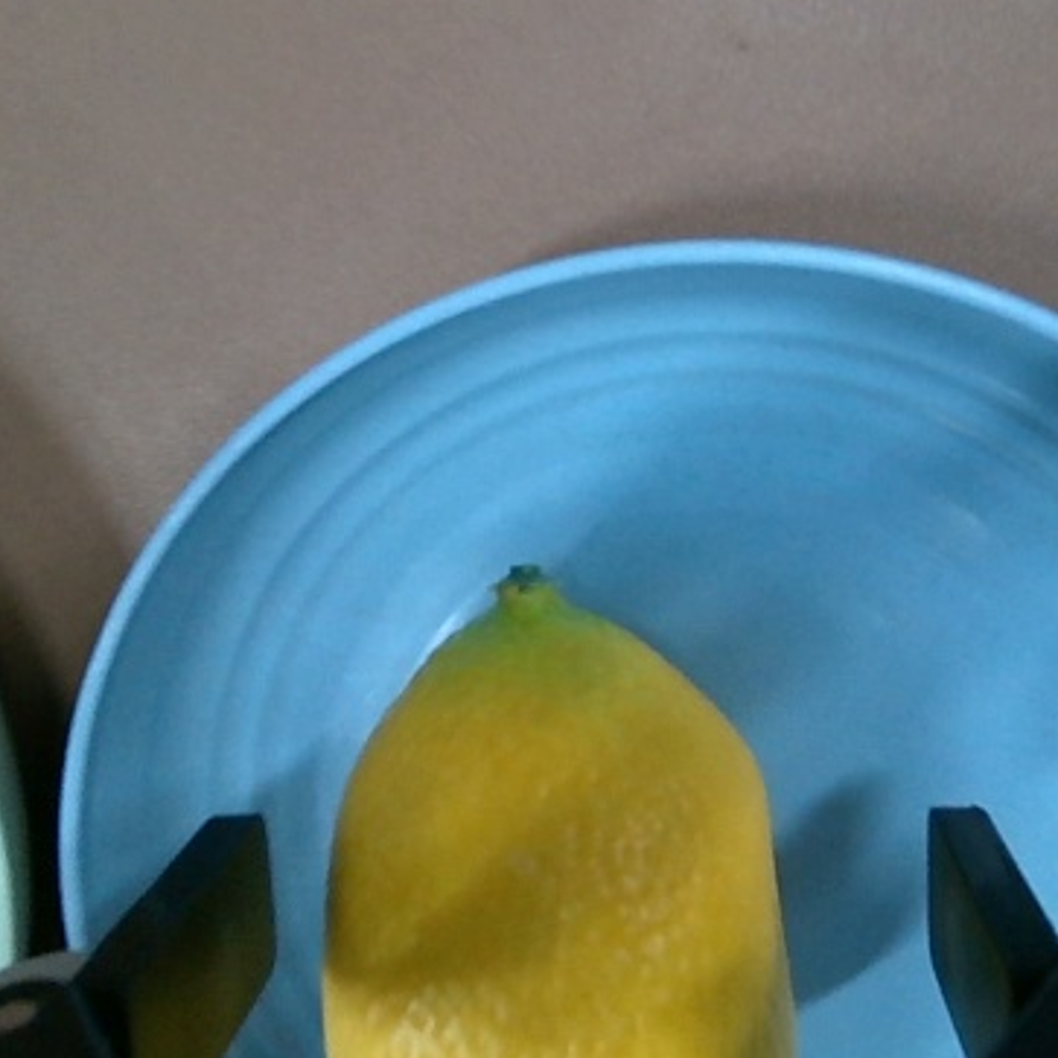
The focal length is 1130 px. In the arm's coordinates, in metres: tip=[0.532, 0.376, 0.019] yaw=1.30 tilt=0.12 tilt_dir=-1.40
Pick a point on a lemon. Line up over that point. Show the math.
Lemon: at (558, 907)
Spot straight below the gripper: (603, 826)
Offset right in the image ~ 0.002 m
Offset up in the image ~ 0.012 m (measured parallel to the ground, though from here the point appears below the landing spot)
Image right, in the arm's axes = (cos(yaw), sin(yaw)) = (cos(1.30), sin(1.30)) = (0.267, 0.964)
Image up, in the arm's axes = (-sin(yaw), cos(yaw)) = (-0.964, 0.267)
Move = offset right * image right + offset up * image up = 0.002 * (0.267, 0.964) + 0.012 * (-0.964, 0.267) = (-0.011, 0.005) m
Target = tip + move = (0.532, 0.376) + (-0.011, 0.005) = (0.521, 0.381) m
Distance to move = sqrt((-0.011)**2 + 0.005**2) = 0.012 m
Lined up before the move (within 0.02 m)? 0.012 < 0.02, so yes
